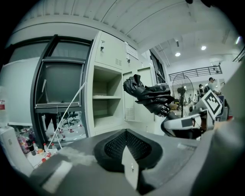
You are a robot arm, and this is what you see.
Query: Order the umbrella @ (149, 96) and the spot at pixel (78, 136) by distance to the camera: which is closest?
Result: The umbrella @ (149, 96)
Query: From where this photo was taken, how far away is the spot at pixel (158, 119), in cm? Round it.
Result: ~85 cm
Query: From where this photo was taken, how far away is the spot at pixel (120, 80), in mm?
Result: ~543 mm
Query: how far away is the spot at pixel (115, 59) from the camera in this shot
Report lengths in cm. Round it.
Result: ~46 cm
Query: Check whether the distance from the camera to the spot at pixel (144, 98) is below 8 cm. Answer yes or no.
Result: No
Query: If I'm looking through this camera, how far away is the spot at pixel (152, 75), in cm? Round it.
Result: ~38 cm
